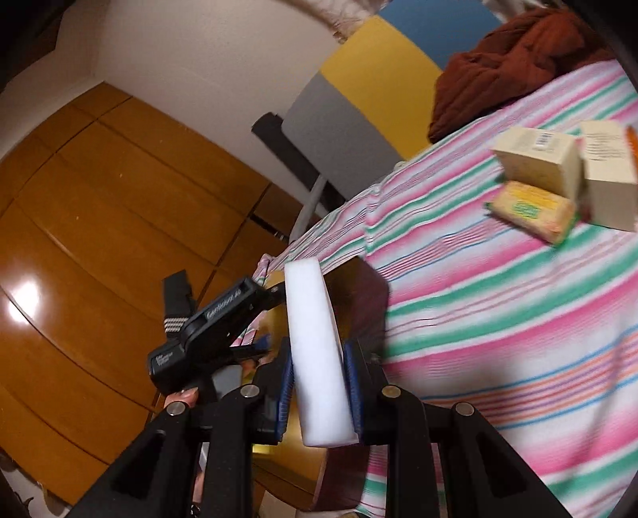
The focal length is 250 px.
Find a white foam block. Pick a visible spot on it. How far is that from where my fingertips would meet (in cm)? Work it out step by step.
Where the fingertips would meet: at (319, 347), depth ≈ 12.9 cm
White foam block: at (315, 346), depth ≈ 10.7 cm
Ahead = object depth - fingertip depth = 10.7 - 12.9 = -2.2 cm
Right of the fingertips ≈ -0.2 cm
Down from the fingertips ≈ -0.7 cm
Distance = √(ahead² + right² + down²) = √((-2.2)² + (-0.2)² + (-0.7)²) = 2.3 cm
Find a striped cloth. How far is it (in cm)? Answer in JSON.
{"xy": [499, 320], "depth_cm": 15.5}
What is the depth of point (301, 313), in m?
0.119
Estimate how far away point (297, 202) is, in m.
1.657
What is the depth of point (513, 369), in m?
0.124
